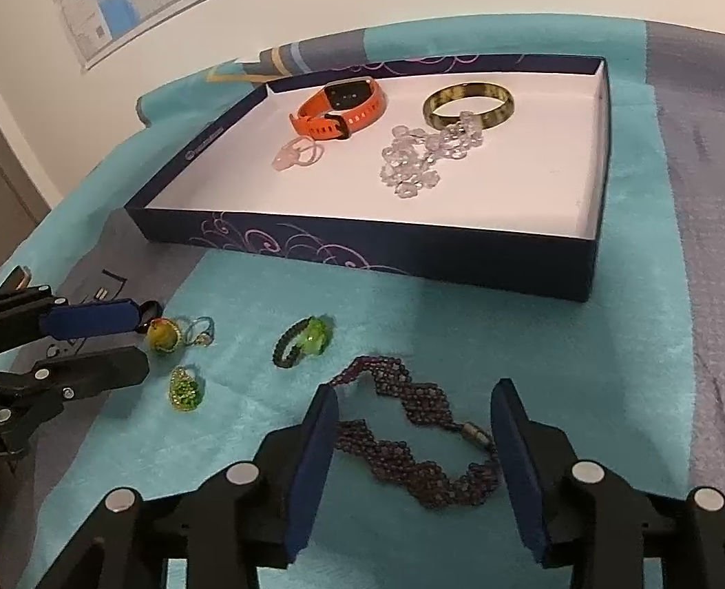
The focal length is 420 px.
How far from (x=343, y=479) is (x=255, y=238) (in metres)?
0.132

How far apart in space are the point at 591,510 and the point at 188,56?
2.077ft

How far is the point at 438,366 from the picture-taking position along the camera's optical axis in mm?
147

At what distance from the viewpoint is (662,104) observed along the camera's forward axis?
206 mm

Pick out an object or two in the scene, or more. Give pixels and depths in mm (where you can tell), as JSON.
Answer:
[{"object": "purple beaded bracelet", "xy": [421, 451]}, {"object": "teal blanket", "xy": [548, 337], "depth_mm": 139}]

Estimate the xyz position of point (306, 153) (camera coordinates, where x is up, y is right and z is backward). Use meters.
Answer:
(0.099, -0.041, -0.285)

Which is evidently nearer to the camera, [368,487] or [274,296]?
[368,487]

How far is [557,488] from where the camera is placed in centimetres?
7.0

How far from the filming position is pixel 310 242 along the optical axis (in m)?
0.193

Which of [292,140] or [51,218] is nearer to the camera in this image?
[292,140]

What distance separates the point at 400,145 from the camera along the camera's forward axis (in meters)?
0.254

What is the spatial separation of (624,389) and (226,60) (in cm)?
55.0

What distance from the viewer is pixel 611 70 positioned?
26.1cm

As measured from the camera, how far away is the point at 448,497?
0.378 ft

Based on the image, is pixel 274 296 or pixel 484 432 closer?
pixel 484 432

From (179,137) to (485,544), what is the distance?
488 mm

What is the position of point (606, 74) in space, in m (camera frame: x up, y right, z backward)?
(0.137, 0.146, -0.201)

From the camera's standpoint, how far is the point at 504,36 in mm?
290
